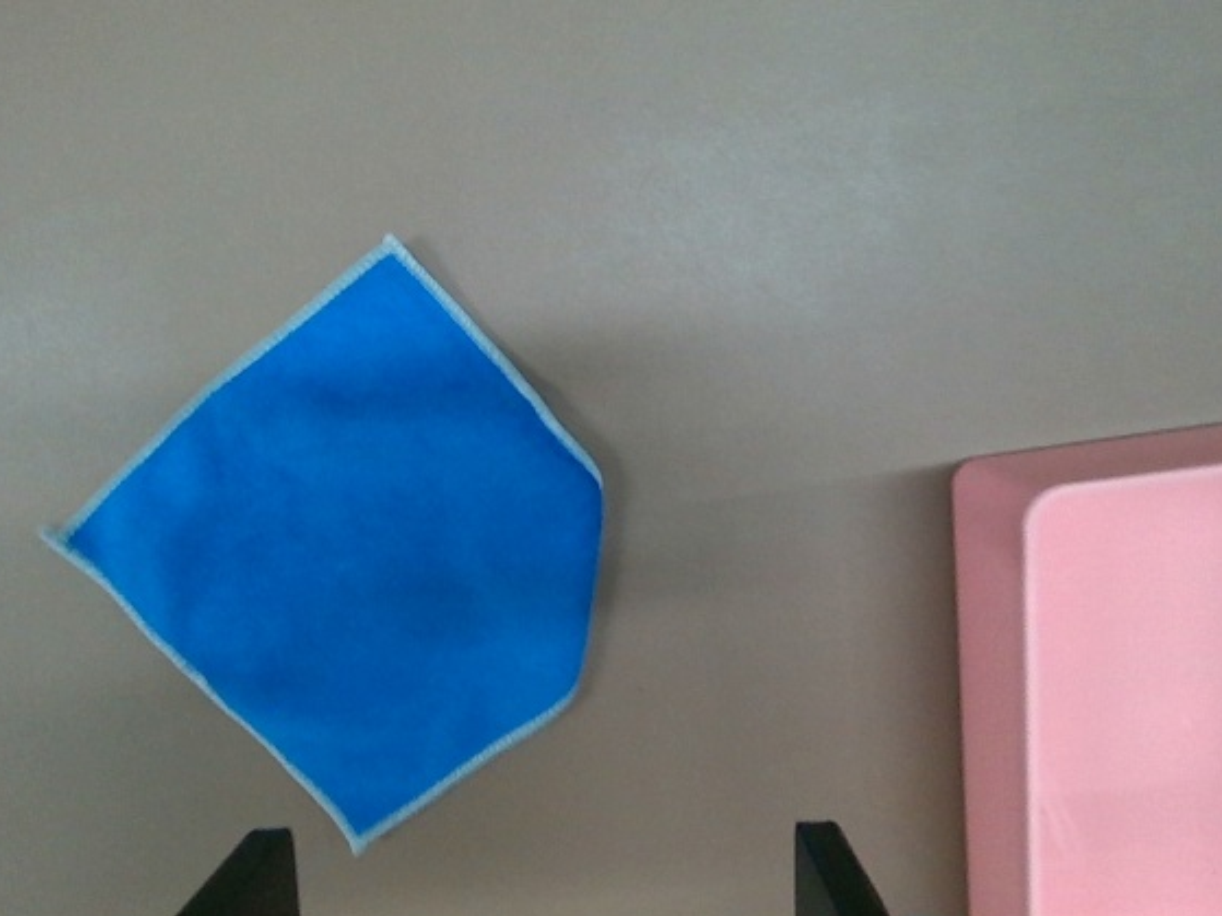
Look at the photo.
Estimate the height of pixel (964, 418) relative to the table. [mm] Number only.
0

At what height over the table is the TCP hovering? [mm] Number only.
264

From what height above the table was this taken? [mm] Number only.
406

